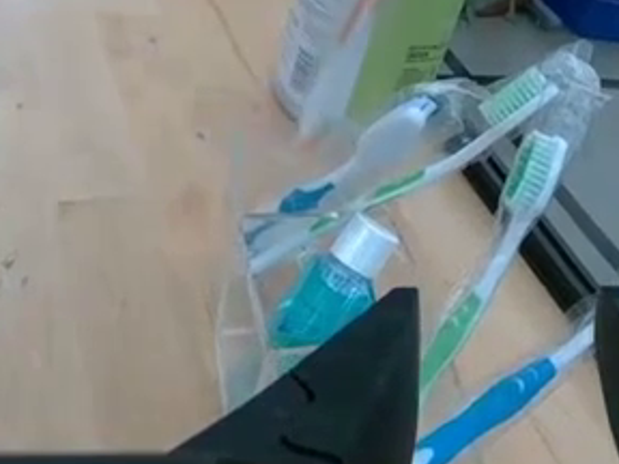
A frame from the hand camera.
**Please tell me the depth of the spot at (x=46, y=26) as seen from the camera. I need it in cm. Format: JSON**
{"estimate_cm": 49.3}

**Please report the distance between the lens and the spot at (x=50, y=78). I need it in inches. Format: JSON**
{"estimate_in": 17.9}

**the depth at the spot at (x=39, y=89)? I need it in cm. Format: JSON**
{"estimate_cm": 44.6}

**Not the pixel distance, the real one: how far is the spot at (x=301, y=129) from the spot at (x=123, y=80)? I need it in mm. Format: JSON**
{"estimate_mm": 117}

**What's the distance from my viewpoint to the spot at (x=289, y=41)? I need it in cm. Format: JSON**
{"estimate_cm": 45.6}

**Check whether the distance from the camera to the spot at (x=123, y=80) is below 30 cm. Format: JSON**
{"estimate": false}

